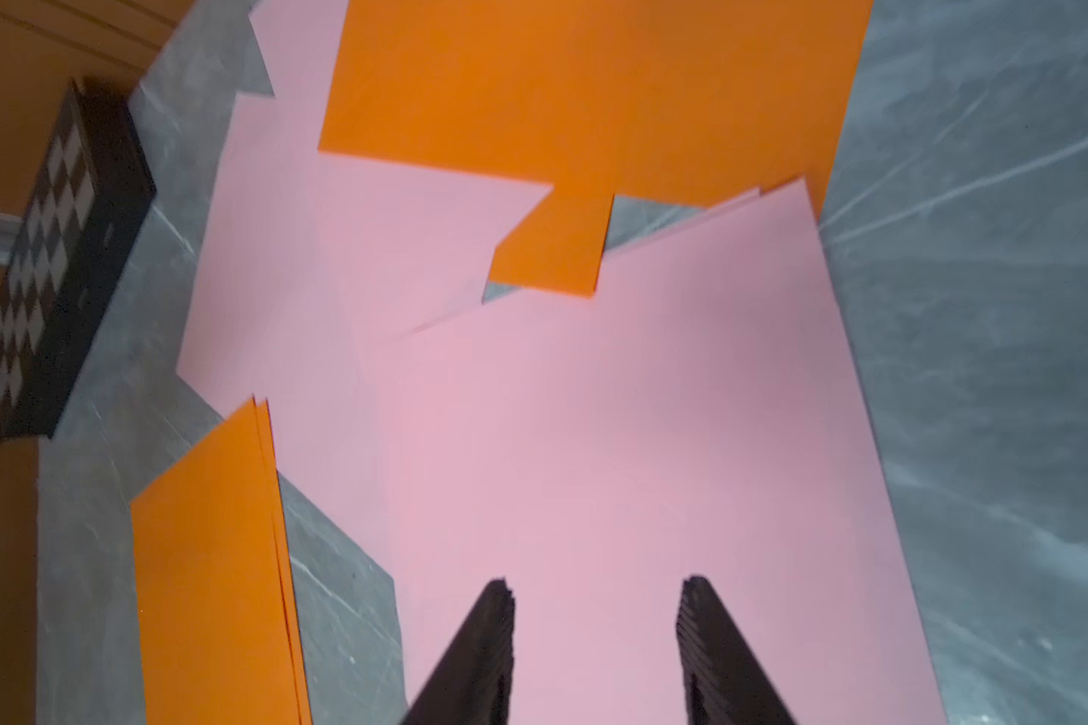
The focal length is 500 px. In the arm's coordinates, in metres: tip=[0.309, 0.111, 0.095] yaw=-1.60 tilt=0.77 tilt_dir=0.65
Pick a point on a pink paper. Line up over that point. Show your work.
Pink paper: at (626, 440)
Where the gripper would land: (737, 506)
Error right in the image ≈ -0.043 m
Error up in the image ≈ 0.018 m
Image right, in the arm's axes = (cos(yaw), sin(yaw)) = (cos(-1.60), sin(-1.60)) = (-0.029, -1.000)
Image up, in the arm's axes = (-sin(yaw), cos(yaw)) = (1.000, -0.029)
Move = error right · image right + error up · image up = -0.043 · (-0.029, -1.000) + 0.018 · (1.000, -0.029) = (0.019, 0.042) m
Target = tip + move = (0.309, 0.111) + (0.019, 0.042) = (0.328, 0.153) m
Length of the move = √(0.019² + 0.042²) = 0.046 m
Lined up already (within 0.02 m)? 0.046 ≥ 0.02, so no
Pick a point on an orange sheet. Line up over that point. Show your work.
Orange sheet: at (601, 42)
Where the gripper would land: (737, 506)
Error right in the image ≈ -0.053 m
Error up in the image ≈ 0.175 m
Image right, in the arm's axes = (cos(yaw), sin(yaw)) = (cos(-1.60), sin(-1.60)) = (-0.029, -1.000)
Image up, in the arm's axes = (-sin(yaw), cos(yaw)) = (1.000, -0.029)
Move = error right · image right + error up · image up = -0.053 · (-0.029, -1.000) + 0.175 · (1.000, -0.029) = (0.177, 0.048) m
Target = tip + move = (0.309, 0.111) + (0.177, 0.048) = (0.486, 0.159) m
Length of the move = √(0.177² + 0.048²) = 0.183 m
Lined up already (within 0.02 m)? 0.183 ≥ 0.02, so no
